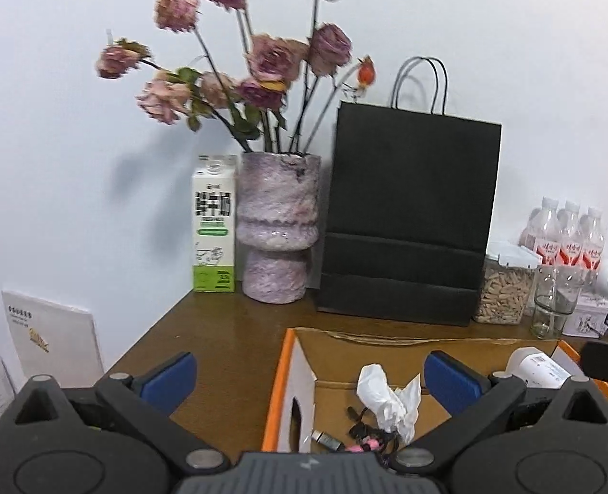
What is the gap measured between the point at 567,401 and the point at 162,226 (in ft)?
2.416

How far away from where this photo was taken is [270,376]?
0.392m

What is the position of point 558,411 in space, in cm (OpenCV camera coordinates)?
(6.2, 3.9, 6.4)

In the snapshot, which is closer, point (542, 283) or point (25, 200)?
point (542, 283)

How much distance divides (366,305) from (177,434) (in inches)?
20.09

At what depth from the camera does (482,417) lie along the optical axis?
6.9 centimetres

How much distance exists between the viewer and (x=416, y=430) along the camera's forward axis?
0.308 m

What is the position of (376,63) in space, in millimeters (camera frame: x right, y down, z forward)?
(128, -329, 570)

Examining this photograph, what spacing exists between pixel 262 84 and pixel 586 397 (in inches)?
17.16

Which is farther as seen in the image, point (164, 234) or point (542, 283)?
point (164, 234)

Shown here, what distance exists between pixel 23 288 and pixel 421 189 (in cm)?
107.9

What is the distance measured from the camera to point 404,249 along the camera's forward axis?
533 mm

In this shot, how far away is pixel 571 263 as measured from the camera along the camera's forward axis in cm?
54.6

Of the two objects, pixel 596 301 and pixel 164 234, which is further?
pixel 164 234

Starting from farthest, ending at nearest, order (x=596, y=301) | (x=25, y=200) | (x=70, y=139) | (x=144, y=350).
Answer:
(x=25, y=200) → (x=70, y=139) → (x=596, y=301) → (x=144, y=350)

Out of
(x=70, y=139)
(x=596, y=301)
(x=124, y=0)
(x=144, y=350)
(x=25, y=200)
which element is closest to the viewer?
(x=144, y=350)

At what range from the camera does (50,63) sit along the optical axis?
645mm

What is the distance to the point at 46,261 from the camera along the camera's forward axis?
0.780 m

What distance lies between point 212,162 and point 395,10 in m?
0.433

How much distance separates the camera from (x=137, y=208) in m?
0.702

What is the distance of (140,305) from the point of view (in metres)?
0.761

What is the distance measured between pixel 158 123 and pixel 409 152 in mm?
487

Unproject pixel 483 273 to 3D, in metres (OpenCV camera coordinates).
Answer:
(0.292, 0.040, 0.531)
